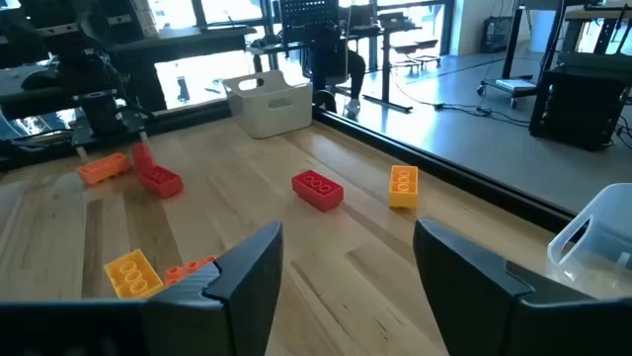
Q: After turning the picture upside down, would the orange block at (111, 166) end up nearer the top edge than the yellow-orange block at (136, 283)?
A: No.
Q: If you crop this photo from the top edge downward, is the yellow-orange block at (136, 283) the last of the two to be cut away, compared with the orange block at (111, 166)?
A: Yes.
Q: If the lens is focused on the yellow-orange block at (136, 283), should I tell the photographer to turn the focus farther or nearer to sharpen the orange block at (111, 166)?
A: Farther.
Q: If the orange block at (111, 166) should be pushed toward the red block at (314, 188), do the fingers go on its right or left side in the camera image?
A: Left.
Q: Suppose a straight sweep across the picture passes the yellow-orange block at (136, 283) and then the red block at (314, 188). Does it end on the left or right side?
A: Right.
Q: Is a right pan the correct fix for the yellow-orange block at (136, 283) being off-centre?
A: No.
